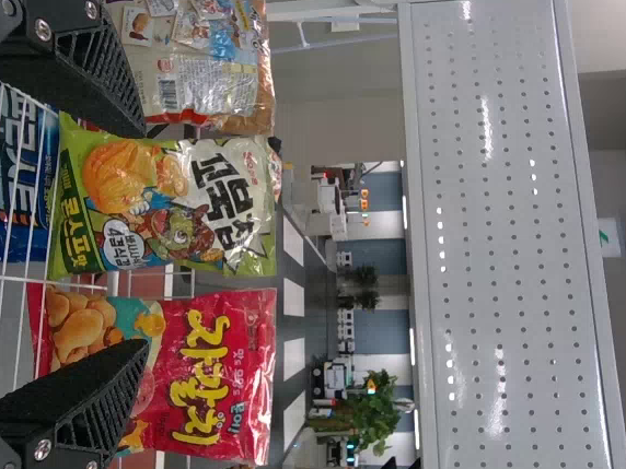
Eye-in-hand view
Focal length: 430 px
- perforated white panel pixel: (495,241)
